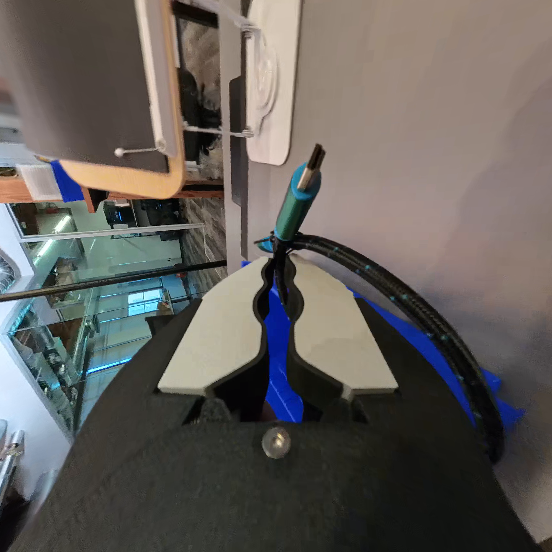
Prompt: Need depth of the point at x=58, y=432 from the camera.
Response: About 336.3 centimetres.

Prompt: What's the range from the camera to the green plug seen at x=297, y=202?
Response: About 8.4 centimetres.

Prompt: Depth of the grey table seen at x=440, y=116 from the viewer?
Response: About 18.1 centimetres.

